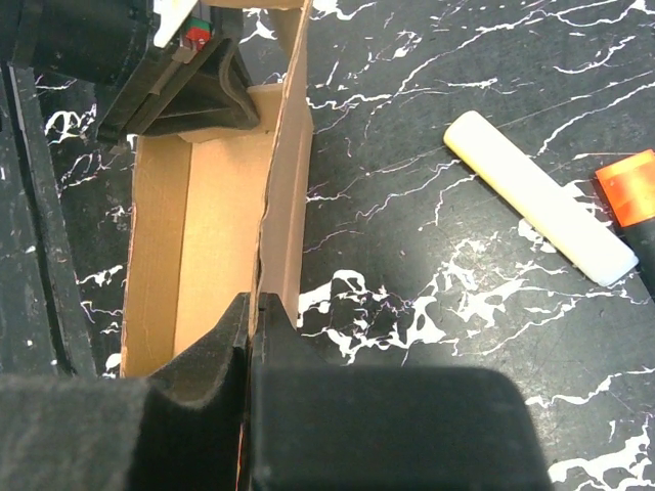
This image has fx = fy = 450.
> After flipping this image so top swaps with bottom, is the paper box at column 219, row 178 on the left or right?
left
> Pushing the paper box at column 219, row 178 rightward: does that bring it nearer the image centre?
yes
